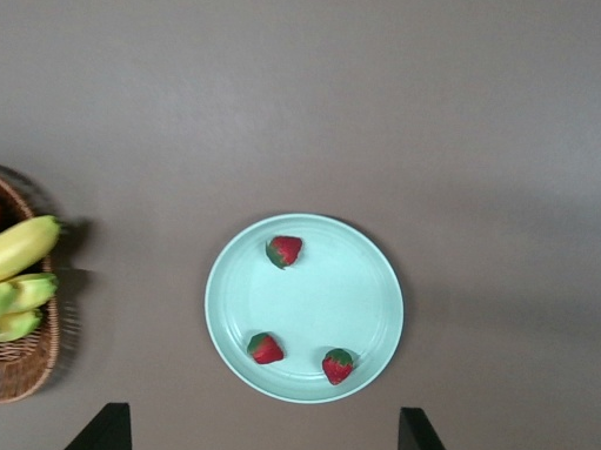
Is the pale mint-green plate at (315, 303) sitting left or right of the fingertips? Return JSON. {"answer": "right"}
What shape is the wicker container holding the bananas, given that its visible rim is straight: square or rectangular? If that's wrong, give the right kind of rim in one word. Curved
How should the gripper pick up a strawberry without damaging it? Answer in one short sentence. Close the fingers gently around its sides, since the soft fruit bruises easily.
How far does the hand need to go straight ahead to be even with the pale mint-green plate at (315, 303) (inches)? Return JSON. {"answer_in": 12.1}
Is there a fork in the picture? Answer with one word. No
